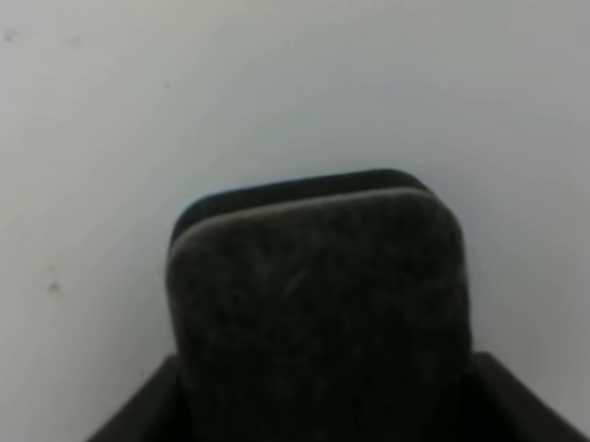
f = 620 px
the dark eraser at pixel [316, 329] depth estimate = 0.10 meters.
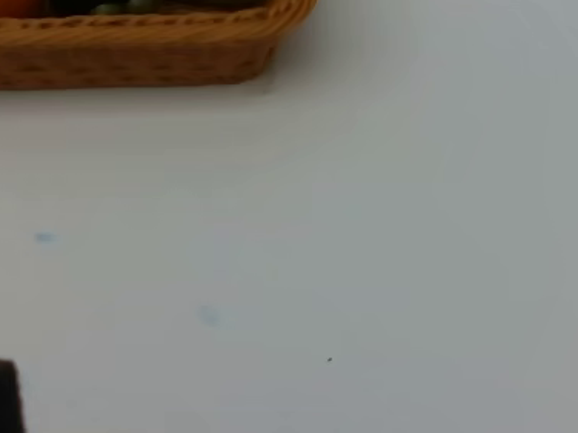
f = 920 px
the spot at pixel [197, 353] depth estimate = 0.43 meters.
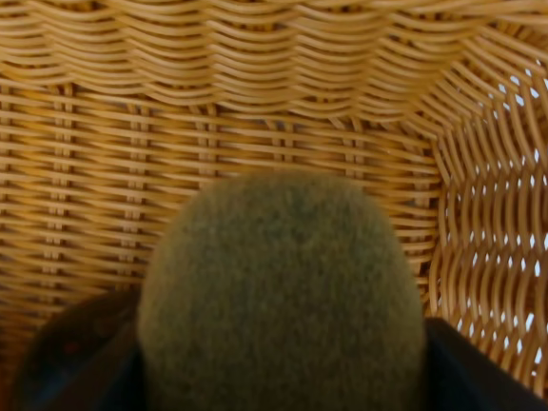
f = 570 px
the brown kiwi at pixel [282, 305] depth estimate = 0.09 meters.
